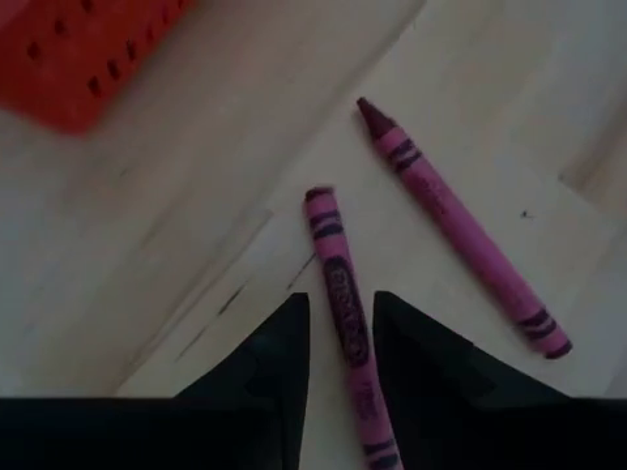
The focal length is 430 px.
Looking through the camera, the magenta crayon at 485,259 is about 12 cm away.
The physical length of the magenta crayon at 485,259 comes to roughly 9 cm.
